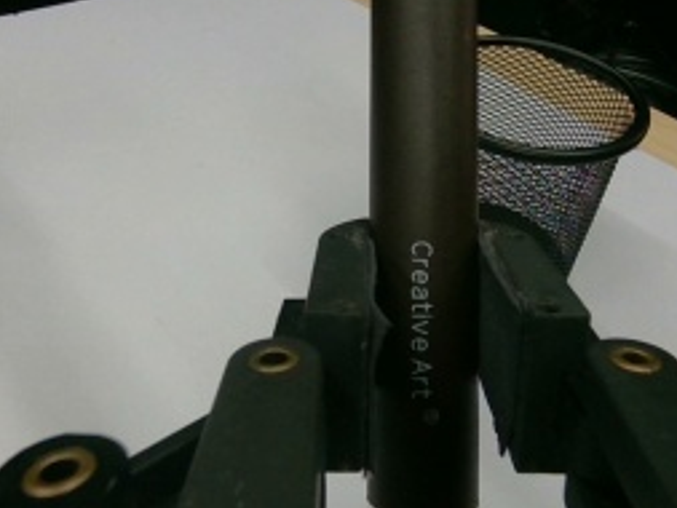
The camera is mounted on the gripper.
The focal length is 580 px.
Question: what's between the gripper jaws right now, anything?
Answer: a dark brown cylindrical rod

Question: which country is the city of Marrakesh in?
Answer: Marrakesh is in Morocco.

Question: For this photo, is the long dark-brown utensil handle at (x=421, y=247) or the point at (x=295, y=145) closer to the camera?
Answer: the long dark-brown utensil handle at (x=421, y=247)

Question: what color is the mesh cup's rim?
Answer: The rim of the mesh cup is black.

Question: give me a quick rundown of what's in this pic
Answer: A black two-jaw gripper is closed around a dark brown cylinder printed with "Creative Art", with a mesh cup behind it on a whitish surface.

